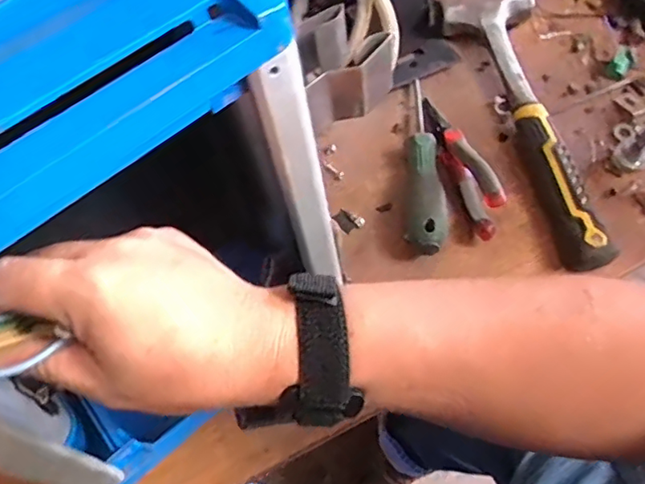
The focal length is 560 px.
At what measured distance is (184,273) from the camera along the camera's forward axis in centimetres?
23.3

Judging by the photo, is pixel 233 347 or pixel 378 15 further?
pixel 378 15

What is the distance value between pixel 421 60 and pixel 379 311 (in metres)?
0.358

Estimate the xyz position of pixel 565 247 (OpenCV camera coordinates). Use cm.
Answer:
(18.9, 0.4, 43.2)

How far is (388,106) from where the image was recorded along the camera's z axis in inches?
20.65

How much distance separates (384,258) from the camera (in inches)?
17.85

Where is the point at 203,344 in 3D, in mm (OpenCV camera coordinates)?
(-48, 41, 222)

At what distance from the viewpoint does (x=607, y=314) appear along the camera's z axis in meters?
0.252

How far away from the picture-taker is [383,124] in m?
0.514

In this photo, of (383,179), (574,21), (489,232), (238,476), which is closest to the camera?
(238,476)

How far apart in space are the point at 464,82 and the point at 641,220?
19.6cm

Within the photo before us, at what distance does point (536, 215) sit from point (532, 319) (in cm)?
22.2

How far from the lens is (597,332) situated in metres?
0.249

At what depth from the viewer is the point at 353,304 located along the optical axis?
0.252 metres

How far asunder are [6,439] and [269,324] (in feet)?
0.454

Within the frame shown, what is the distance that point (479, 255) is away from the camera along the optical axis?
1.450 ft

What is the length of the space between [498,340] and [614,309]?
0.057m

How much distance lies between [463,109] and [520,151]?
6.7cm

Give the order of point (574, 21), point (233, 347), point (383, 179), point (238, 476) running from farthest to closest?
point (574, 21) > point (383, 179) > point (238, 476) > point (233, 347)

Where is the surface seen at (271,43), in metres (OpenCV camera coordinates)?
(-0.020, -0.078, 0.218)

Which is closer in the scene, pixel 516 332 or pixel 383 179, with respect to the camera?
pixel 516 332

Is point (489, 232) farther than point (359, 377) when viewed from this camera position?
Yes

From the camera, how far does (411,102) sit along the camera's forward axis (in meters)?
0.519
